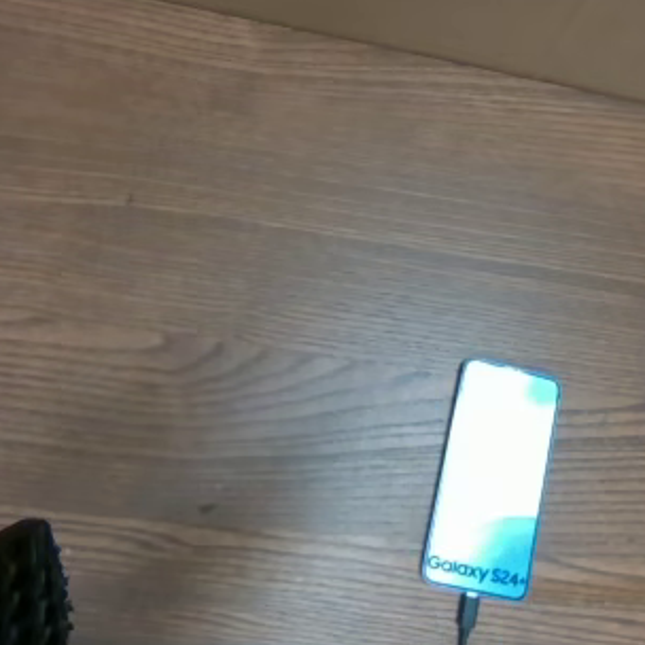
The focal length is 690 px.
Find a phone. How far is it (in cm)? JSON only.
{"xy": [497, 452], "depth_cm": 49.1}
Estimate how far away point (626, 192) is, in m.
0.568
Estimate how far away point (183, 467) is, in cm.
45.4
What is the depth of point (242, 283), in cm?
48.8
